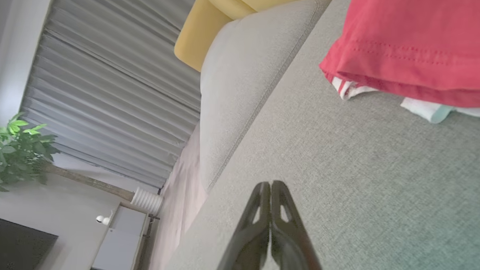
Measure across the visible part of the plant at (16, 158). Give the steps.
Real size ≈ 70.7 cm
Opposite edges: (2, 191), (29, 128)
Size in pixels = √((29 − 2)² + (191 − 128)²) = 69 px
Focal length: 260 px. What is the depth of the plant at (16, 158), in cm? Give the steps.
Distance from the camera = focal length × real size ÷ size in pixels = 260 × 70.7 ÷ 69 = 266.4 cm
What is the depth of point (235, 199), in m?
0.31
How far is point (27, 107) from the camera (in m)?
3.14
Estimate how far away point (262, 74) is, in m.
0.58
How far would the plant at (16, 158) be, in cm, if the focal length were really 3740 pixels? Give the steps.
Distance from the camera = focal length × real size ÷ size in pixels = 3740 × 70.7 ÷ 69 = 3832.1 cm
